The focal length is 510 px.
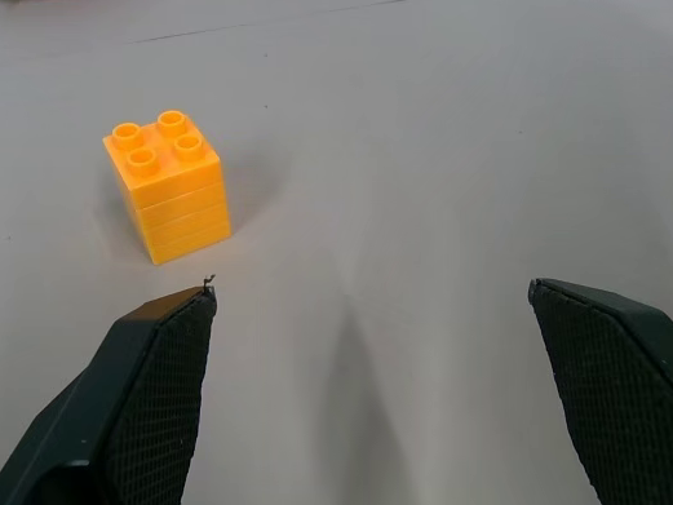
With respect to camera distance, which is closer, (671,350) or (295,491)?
(671,350)

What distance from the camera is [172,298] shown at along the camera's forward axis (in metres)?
0.091

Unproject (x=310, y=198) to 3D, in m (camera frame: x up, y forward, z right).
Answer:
(0.023, 0.220, -0.011)

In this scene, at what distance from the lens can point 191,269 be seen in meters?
0.192

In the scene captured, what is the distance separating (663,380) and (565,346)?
0.024 metres

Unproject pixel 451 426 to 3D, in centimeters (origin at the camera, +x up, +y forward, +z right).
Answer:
(-5.2, 14.9, 3.4)

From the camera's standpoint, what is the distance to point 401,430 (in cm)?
14.9

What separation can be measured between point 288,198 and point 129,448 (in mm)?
166

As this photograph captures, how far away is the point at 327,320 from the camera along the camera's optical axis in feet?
0.575

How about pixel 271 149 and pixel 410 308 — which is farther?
pixel 271 149

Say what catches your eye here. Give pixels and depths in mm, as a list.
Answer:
- orange-yellow cube (167, 186): 171 mm

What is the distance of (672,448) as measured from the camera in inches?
2.39

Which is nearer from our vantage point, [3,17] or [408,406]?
[408,406]

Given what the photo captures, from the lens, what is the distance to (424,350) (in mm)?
168

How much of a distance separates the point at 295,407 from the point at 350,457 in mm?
22

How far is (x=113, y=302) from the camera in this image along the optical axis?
18.0 cm

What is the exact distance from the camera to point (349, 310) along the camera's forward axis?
17.9 cm
